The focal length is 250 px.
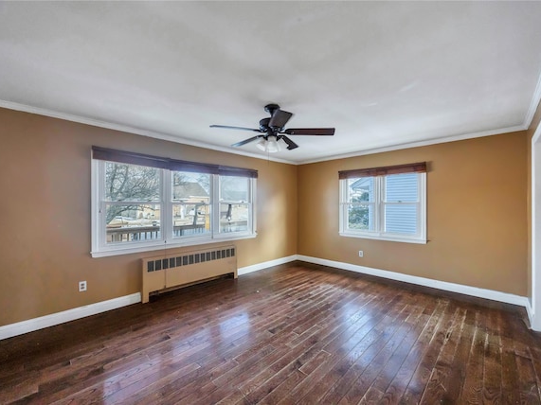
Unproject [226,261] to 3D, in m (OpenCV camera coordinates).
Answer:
(-0.80, 1.09, 4.53)

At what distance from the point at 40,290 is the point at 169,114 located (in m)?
2.53

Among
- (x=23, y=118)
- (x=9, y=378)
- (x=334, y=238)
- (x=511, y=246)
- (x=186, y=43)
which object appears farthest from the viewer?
(x=334, y=238)

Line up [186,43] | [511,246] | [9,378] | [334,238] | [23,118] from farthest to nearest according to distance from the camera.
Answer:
[334,238] → [511,246] → [23,118] → [9,378] → [186,43]

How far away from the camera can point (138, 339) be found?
2.60 m

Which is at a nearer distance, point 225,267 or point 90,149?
point 90,149

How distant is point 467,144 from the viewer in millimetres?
3814

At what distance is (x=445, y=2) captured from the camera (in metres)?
1.32

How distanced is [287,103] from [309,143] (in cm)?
172

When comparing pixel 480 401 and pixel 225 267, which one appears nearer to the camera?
pixel 480 401

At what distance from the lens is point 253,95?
7.94 feet

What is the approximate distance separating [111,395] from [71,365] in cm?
66

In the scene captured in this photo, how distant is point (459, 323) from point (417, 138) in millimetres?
2734

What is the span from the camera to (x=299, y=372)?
2094 millimetres

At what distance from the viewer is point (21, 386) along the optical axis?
193 cm

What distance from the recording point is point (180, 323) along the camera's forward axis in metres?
2.95

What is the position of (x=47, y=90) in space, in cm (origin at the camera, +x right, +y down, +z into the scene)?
(-213, -108, 235)

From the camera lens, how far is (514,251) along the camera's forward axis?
136 inches

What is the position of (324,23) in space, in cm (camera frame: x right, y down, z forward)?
(32, -107, 146)

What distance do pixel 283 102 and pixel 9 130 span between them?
117 inches

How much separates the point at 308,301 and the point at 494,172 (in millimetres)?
3300

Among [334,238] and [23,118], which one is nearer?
[23,118]

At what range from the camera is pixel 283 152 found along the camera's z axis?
201 inches
